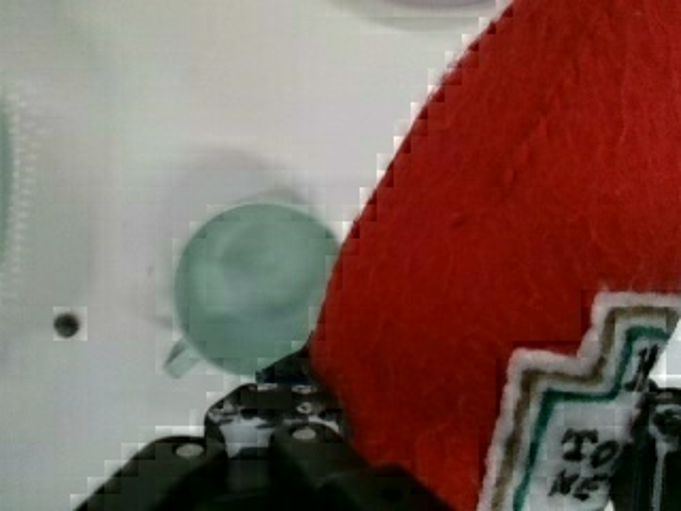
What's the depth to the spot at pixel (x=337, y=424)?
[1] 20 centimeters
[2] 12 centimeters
2

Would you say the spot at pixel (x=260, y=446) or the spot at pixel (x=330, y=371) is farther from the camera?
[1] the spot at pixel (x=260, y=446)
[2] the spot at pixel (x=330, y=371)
2

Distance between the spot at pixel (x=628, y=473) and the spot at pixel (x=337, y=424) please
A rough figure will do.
6 centimeters.

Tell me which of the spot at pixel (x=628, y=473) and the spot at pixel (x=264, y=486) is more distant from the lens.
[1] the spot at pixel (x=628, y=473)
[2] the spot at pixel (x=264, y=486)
1

